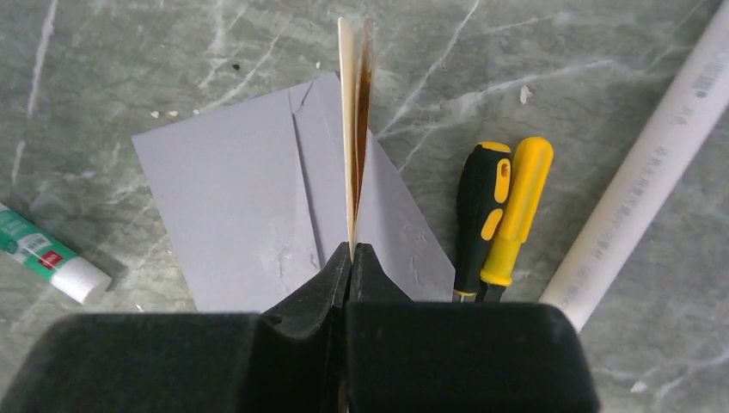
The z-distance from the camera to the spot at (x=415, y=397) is 2.9 centimetres.
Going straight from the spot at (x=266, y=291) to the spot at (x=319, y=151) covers 9.0 centimetres.
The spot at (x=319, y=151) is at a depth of 21.2 centimetres.
